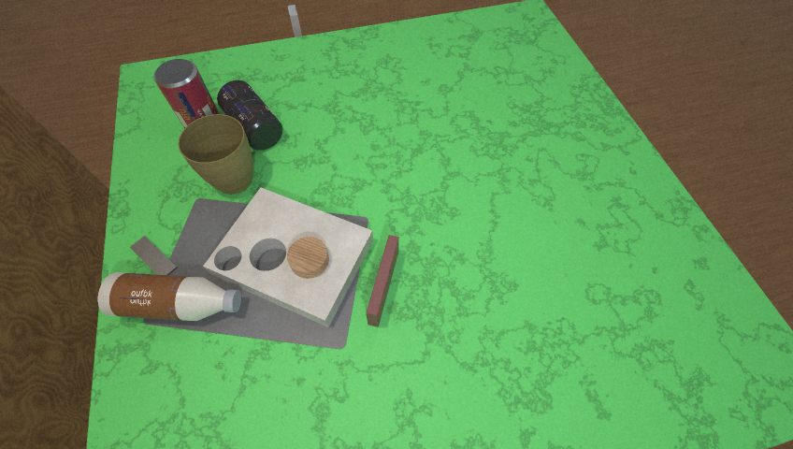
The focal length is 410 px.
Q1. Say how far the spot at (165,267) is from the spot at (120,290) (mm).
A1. 79 millimetres

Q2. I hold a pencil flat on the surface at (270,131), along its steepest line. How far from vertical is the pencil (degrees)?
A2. 0°

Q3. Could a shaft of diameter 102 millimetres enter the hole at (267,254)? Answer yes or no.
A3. no

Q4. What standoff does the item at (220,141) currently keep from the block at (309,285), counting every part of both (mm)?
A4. 30 millimetres

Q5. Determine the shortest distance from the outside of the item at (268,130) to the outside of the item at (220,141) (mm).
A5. 15 millimetres

